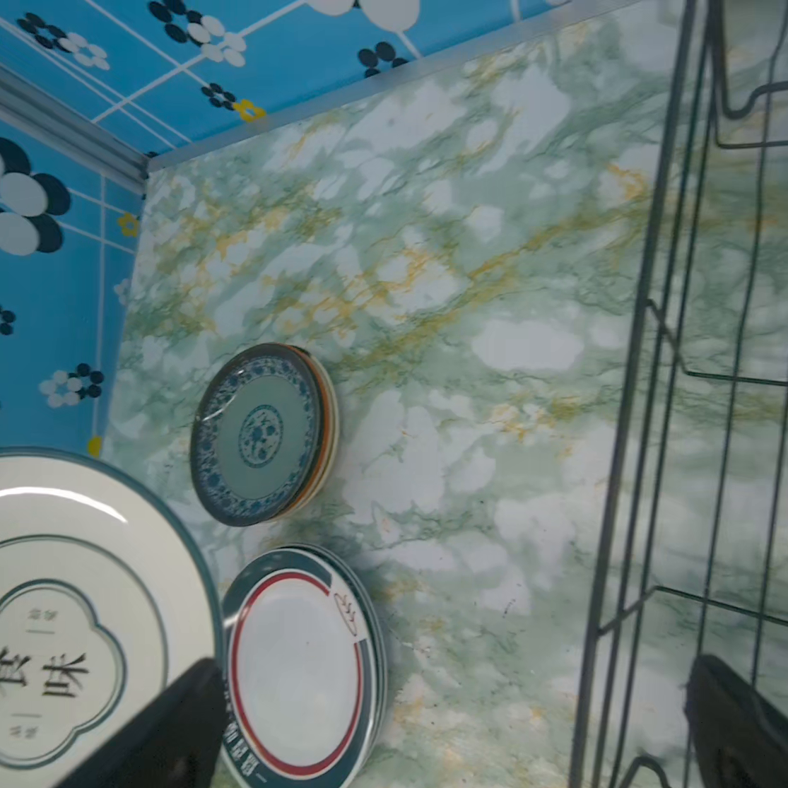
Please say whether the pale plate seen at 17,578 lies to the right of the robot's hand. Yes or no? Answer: no
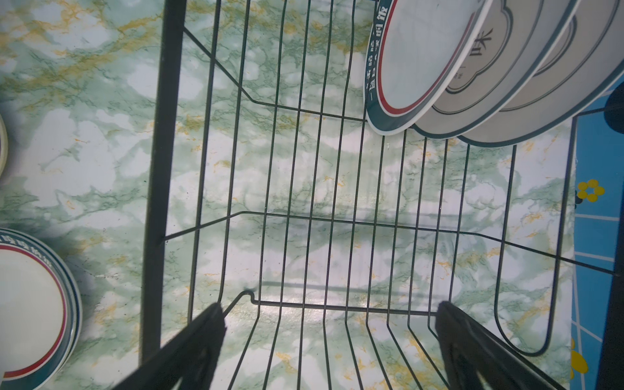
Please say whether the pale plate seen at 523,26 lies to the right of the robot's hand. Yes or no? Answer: yes
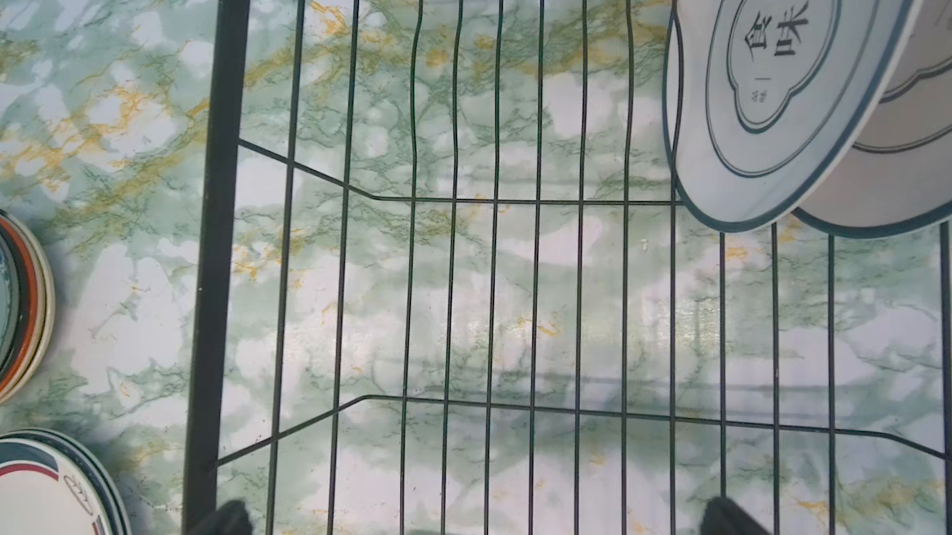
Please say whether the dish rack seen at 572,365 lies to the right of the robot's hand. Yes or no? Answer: yes
